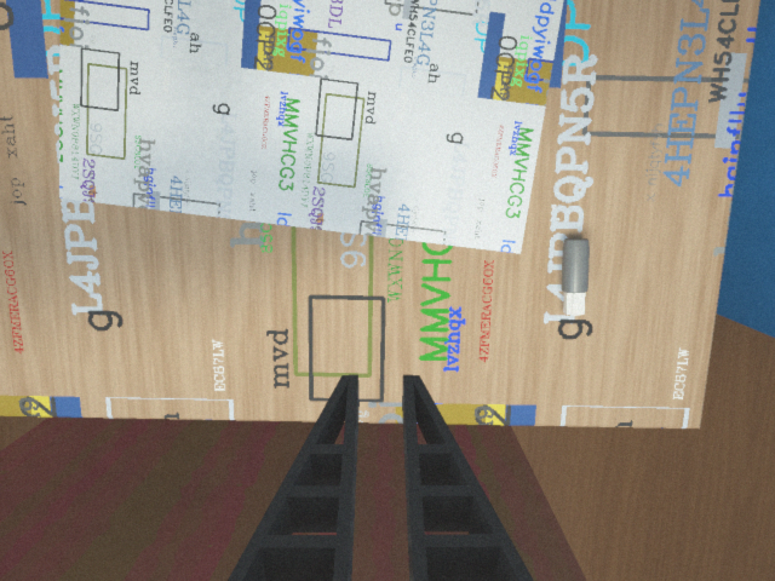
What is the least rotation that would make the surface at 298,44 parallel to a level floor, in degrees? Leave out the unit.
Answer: 0
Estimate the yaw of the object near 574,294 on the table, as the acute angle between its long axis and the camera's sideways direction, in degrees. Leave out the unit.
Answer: 88
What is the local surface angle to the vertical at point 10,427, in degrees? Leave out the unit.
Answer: 90
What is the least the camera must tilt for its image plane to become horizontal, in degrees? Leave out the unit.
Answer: 12
